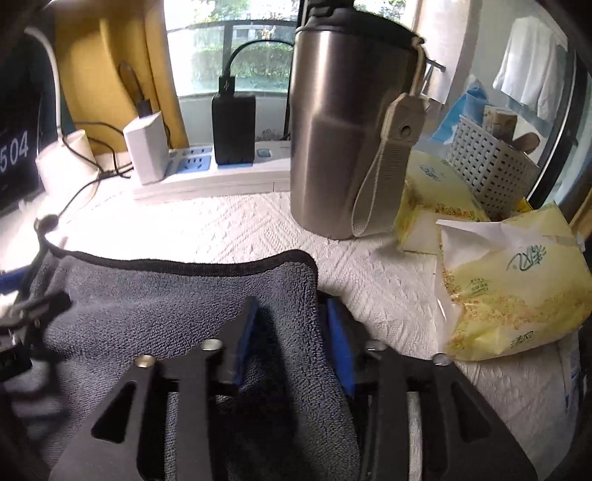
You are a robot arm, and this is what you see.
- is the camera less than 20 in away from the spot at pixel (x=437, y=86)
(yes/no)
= No
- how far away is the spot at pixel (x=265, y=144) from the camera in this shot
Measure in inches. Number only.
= 9.4
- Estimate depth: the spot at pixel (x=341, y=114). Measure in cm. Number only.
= 11.1
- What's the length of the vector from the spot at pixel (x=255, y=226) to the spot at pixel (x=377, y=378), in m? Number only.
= 0.149
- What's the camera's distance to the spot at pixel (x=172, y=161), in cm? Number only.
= 20.1
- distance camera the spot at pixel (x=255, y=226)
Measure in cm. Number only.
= 18.7
